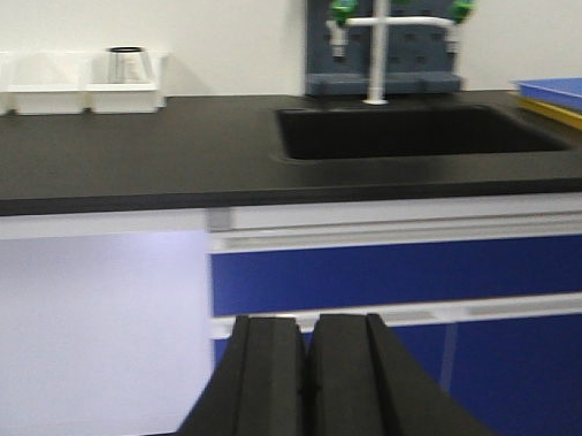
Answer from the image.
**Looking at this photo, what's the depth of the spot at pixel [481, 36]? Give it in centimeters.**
~148 cm.

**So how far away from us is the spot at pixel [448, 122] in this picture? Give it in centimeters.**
~131 cm.

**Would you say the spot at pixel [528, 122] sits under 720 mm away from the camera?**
No.

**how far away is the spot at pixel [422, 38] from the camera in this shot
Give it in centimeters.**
~143 cm.

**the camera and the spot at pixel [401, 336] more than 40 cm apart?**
Yes.

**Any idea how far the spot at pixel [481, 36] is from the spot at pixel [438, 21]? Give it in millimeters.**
~270 mm.

